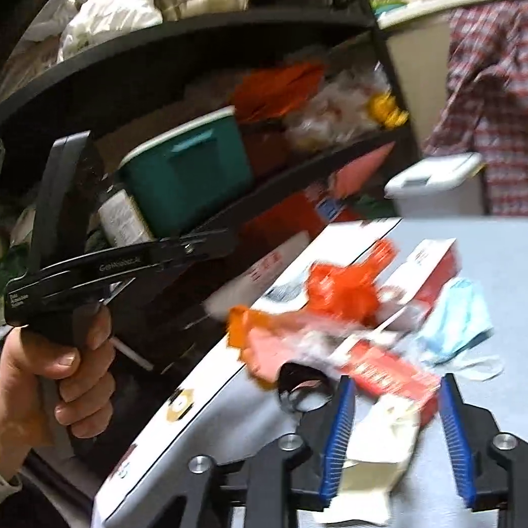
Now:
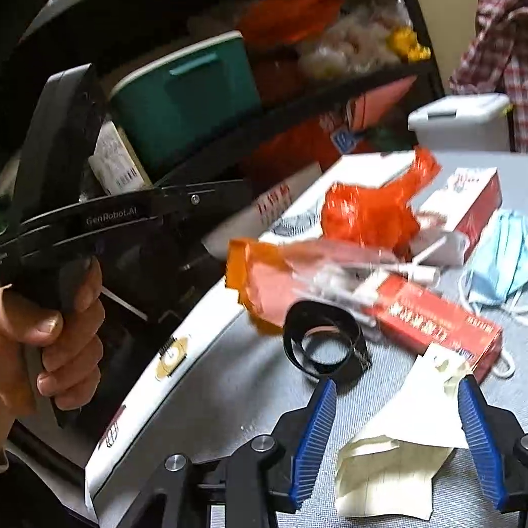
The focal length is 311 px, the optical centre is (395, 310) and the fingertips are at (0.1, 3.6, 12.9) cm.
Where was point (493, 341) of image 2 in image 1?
[434, 390]
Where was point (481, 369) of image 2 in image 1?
[427, 412]
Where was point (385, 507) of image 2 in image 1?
[346, 514]
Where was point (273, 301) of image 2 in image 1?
[267, 360]
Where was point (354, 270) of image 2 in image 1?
[331, 337]
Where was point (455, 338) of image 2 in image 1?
[406, 388]
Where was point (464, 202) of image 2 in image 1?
[422, 274]
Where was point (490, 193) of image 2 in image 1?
[445, 264]
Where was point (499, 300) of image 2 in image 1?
[445, 357]
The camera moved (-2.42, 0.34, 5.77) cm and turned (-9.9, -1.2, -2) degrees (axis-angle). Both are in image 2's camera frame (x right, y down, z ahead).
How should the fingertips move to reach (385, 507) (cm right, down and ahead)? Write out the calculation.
In image 1: (346, 514)
Lens distortion: too large to triangulate
Estimated depth ≈ 13.4 cm
Right of the camera ≈ -0.5 cm
Down from the camera ≈ 10.0 cm
Offset = (right, down, depth) − fingertips = (-0.5, 10.0, 13.4) − (0.1, 3.6, 12.9) = (-0.6, 6.4, 0.5) cm
Would closing now pinch that exact spot? no
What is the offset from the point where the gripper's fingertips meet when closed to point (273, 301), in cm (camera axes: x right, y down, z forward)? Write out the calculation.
In image 1: (267, 360)
Lens distortion: small
With the camera's turn undone = (267, 360) rotated by (9.9, 1.2, 2) degrees = (275, 301)
Parallax in x = 275 − 273 = 2 px, too small to triangulate
Estimated depth ≈ 27.0 cm
Right of the camera ≈ -11.3 cm
Down from the camera ≈ -0.8 cm
Offset = (right, down, depth) − fingertips = (-11.3, -0.8, 27.0) − (0.1, 3.6, 12.9) = (-11.4, -4.4, 14.1) cm
Would closing now pinch that exact spot? no
